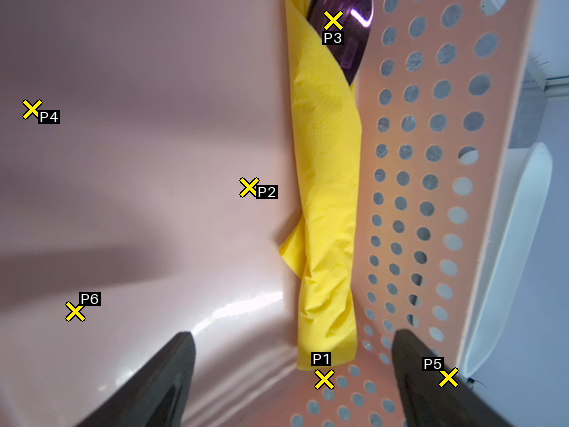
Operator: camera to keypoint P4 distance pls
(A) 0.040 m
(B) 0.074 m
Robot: B
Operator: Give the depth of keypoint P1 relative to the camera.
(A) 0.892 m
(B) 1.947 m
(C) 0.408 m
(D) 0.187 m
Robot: D
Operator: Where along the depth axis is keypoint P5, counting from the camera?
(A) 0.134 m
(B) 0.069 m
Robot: B
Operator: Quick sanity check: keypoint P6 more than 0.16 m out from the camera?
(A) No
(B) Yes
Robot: A
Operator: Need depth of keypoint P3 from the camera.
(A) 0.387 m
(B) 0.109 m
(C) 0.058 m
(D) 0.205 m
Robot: B
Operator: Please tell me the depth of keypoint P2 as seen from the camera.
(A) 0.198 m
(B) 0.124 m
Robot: B
